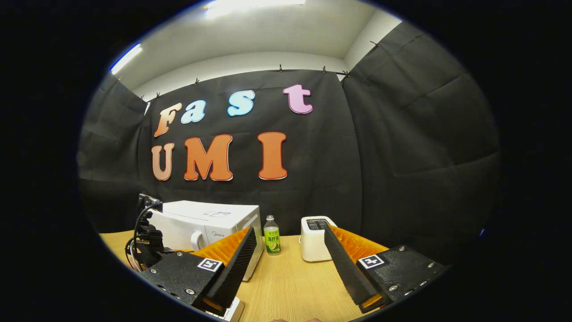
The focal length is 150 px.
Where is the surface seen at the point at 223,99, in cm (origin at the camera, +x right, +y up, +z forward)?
(-46.2, 52.8, 86.7)

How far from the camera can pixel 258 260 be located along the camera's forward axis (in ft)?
1.392

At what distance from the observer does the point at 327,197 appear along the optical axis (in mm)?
814

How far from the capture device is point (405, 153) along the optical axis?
0.518 meters

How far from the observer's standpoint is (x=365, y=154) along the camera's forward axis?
2.742 feet

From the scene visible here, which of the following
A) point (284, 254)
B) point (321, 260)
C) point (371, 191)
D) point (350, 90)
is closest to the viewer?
point (321, 260)

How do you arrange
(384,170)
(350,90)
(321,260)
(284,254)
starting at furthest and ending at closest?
1. (350,90)
2. (384,170)
3. (284,254)
4. (321,260)

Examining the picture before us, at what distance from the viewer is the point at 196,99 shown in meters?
0.865

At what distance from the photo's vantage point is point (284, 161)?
0.841m

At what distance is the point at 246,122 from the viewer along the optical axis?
84.2 cm

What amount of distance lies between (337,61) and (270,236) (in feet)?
8.473

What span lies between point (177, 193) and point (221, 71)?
1600 millimetres

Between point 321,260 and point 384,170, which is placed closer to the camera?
point 321,260

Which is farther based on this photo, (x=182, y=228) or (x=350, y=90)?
(x=350, y=90)

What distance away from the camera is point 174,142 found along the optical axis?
80.0 cm

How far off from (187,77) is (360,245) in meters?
2.237

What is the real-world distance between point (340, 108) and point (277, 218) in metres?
0.941

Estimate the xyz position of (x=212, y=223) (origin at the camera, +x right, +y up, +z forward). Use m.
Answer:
(-0.193, -0.173, 0.303)

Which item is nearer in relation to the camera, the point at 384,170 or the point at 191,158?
the point at 384,170

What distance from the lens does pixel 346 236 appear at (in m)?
0.121

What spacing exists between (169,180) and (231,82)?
96.9 centimetres

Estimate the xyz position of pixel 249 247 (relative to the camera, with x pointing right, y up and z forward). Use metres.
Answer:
(-0.040, -0.099, 0.123)

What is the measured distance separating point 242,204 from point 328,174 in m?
0.548
